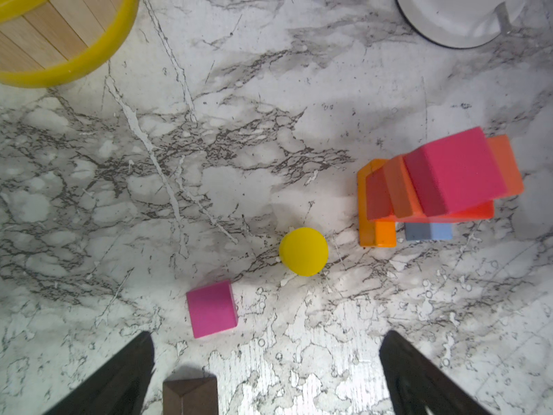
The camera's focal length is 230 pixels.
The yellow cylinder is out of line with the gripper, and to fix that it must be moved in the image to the left.
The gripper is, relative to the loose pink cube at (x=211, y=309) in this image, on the right.
